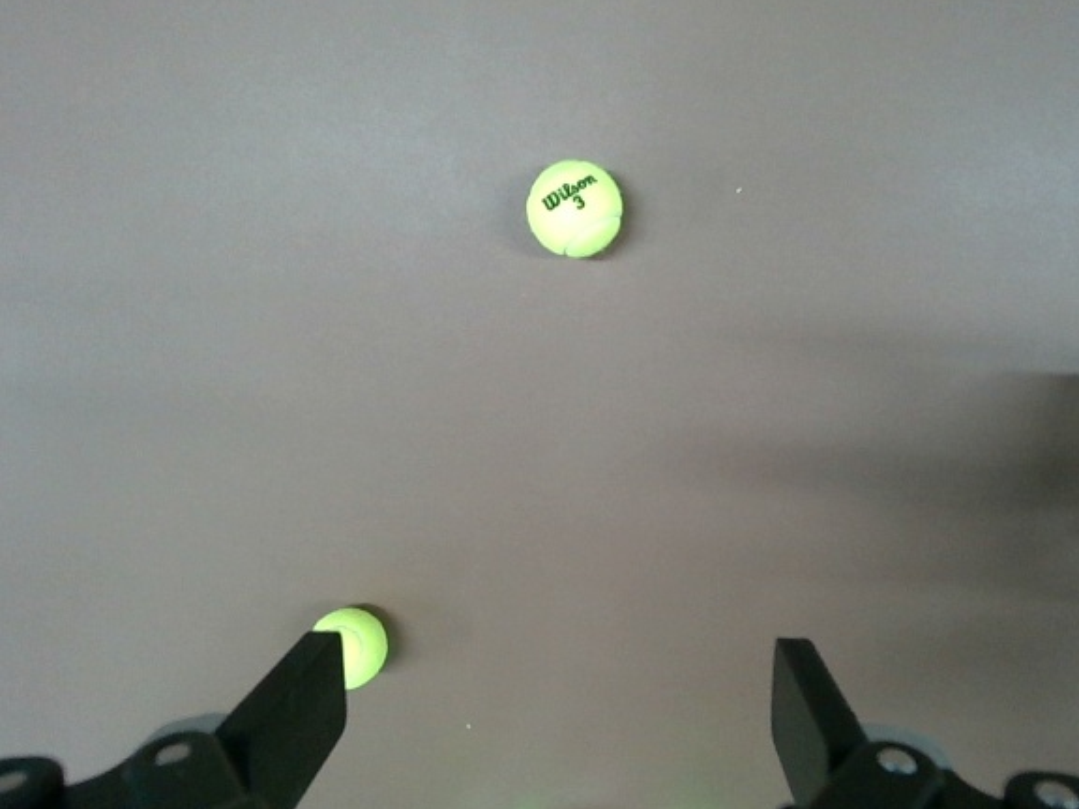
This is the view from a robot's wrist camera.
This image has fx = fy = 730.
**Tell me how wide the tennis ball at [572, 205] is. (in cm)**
6.6 cm.

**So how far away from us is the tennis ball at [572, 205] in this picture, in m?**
0.502 m.

